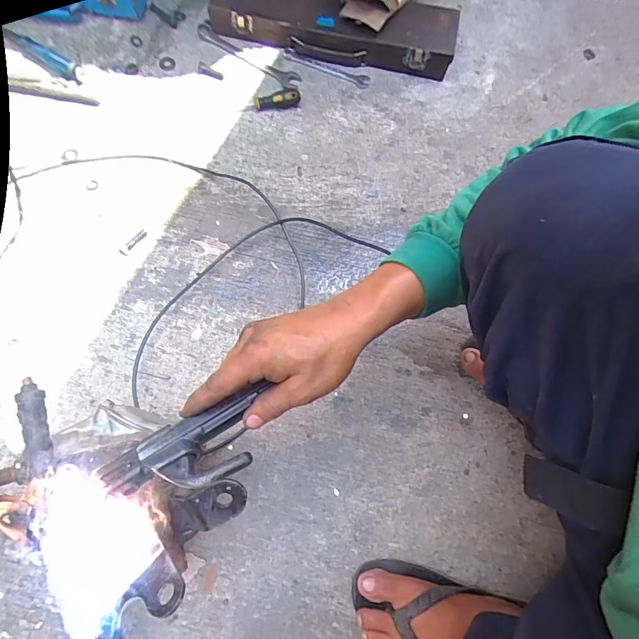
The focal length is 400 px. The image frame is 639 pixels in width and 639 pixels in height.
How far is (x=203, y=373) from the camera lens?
0.56m

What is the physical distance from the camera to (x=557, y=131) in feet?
1.12

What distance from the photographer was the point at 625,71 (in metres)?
0.78

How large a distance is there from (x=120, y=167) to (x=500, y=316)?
663 mm

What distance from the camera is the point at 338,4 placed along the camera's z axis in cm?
74.1

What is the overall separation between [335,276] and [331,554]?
37.2cm

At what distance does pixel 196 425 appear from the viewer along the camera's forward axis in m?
0.33

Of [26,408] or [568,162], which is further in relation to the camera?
[26,408]

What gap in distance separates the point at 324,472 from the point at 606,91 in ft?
2.79

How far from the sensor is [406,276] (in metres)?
0.33

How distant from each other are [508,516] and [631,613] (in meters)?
0.31

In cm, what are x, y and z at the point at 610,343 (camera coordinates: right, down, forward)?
(14.5, 1.2, 20.1)

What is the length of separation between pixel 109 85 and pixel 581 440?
86.4 cm

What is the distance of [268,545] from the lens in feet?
1.63

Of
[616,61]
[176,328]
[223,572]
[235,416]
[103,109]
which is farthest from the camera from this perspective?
[616,61]

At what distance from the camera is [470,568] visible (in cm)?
49.7

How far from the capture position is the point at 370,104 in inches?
29.08

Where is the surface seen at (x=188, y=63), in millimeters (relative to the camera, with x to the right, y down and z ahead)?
(-242, -473, 745)

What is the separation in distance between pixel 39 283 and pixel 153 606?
1.627 ft

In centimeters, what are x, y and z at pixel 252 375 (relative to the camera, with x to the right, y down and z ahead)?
(-5.1, 4.3, 30.6)

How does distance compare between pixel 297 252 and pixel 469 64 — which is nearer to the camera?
pixel 297 252

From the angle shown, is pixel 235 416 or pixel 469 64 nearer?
pixel 235 416

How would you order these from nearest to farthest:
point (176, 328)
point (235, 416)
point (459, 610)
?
point (235, 416) < point (459, 610) < point (176, 328)
